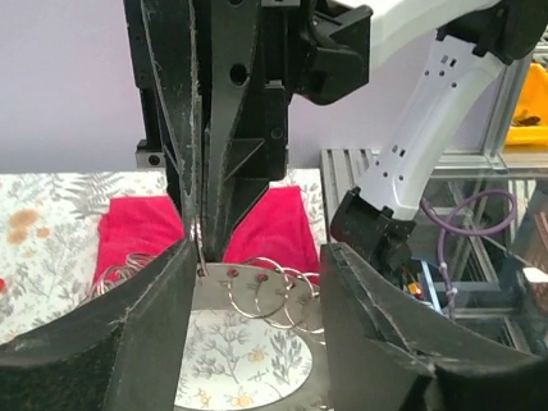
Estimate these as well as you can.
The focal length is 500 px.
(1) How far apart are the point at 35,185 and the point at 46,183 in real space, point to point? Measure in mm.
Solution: 21
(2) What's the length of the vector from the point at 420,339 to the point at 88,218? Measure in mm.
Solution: 770
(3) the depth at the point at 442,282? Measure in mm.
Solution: 672
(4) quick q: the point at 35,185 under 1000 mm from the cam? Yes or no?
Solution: Yes.
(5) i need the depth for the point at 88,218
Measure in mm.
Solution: 781
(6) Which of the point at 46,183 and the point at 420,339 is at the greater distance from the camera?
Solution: point at 46,183
